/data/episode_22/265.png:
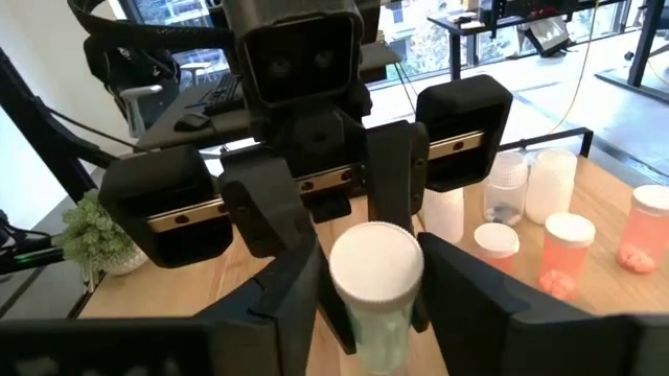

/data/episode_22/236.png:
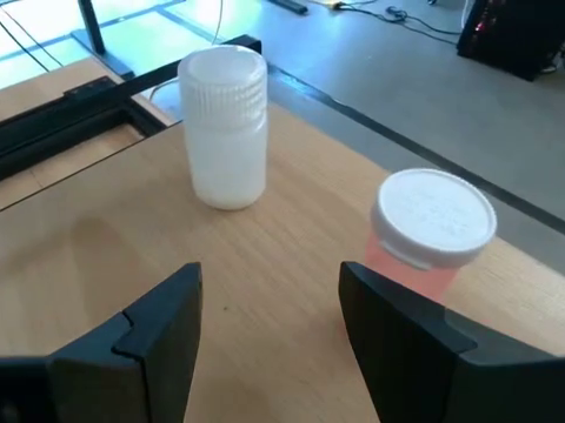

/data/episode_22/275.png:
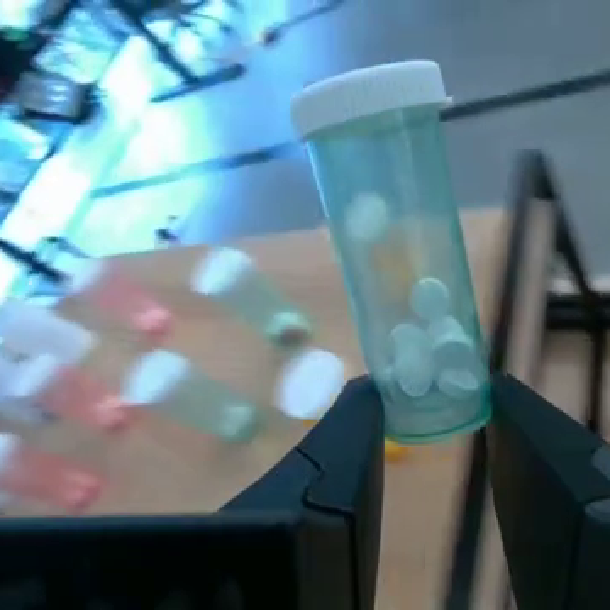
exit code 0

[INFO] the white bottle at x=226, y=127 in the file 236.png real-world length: 66 millimeters
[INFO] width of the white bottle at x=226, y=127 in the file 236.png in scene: 33 millimeters
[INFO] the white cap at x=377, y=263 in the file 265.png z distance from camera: 94 millimeters
